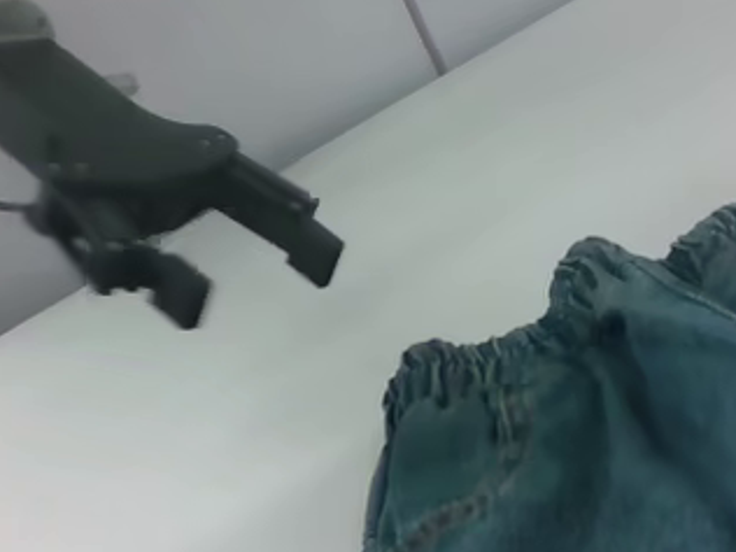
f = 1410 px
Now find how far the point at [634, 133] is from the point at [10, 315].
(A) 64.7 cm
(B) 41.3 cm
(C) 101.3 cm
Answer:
B
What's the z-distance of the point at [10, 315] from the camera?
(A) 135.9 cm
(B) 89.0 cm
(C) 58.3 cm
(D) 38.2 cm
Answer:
B
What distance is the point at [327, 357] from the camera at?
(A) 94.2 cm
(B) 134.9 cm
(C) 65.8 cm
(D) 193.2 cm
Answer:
C
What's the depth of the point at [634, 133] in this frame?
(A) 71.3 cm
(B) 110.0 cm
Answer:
A
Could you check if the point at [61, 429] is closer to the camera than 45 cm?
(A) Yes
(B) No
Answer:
B
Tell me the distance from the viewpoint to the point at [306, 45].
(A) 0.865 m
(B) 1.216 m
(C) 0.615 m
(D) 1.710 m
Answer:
A
